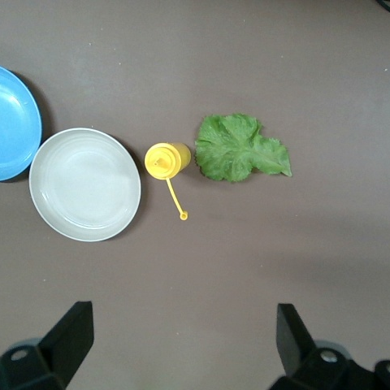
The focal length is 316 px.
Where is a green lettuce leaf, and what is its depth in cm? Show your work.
Position in the image: (238, 147)
Edge pixels: (195, 149), (283, 145)
Size in the image = √((283 - 195)² + (149 - 145)²) = 88 px
Actual size ≈ 14.7 cm
Depth = focal length × actual size / size in the image = 316 × 14.7 / 88 = 52.8 cm
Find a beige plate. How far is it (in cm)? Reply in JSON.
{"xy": [86, 184], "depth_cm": 55.5}
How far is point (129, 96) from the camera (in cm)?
52.8
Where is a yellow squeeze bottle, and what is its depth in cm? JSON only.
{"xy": [166, 161], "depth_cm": 39.0}
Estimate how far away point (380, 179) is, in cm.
52.3
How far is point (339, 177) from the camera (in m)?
0.528
